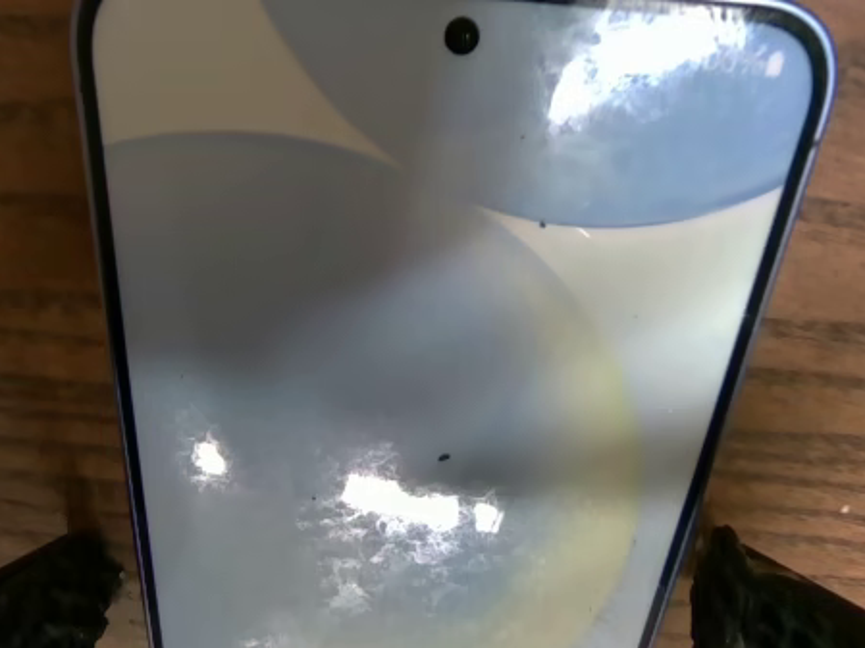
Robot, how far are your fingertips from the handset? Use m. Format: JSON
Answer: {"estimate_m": 0.040}
